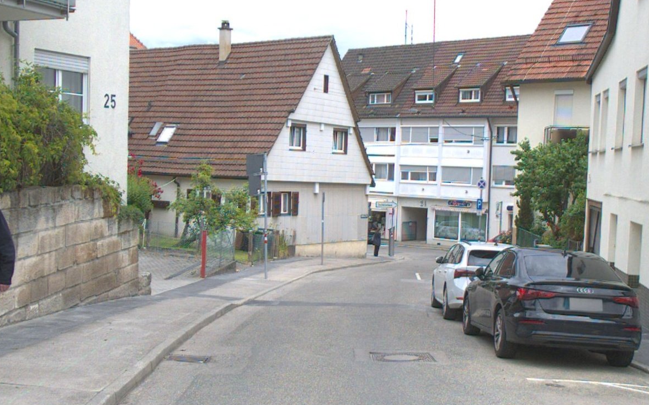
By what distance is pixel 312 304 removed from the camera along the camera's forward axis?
19154 millimetres

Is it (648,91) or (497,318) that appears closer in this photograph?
(497,318)

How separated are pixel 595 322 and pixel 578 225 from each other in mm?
15641

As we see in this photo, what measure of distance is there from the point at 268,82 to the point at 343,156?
17.0ft

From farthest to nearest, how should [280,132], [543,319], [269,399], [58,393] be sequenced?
[280,132]
[543,319]
[269,399]
[58,393]

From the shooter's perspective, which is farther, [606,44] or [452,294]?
[606,44]

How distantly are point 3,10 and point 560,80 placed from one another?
86.6 ft

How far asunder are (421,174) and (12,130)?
58070 millimetres

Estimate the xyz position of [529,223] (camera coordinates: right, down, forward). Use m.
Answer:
(8.36, 0.84, 36.34)

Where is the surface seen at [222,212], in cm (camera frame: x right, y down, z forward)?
(-411, 41, 3594)

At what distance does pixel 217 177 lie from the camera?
39.9m

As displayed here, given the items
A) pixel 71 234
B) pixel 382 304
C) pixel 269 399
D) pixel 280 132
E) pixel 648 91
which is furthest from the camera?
pixel 280 132

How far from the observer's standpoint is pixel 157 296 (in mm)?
18372

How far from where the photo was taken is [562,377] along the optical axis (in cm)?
1016

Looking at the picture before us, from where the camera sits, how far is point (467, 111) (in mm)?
64071

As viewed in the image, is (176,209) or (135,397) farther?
(176,209)

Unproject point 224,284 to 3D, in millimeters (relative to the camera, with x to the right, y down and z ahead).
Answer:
(-2621, 2066, 23409)

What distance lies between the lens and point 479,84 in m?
64.1

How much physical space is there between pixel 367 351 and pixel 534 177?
21.1 m

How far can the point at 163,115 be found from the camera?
4550cm

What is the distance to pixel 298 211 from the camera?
42.1m

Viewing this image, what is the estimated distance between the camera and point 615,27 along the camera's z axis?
2081 cm

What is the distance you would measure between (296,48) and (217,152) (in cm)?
644
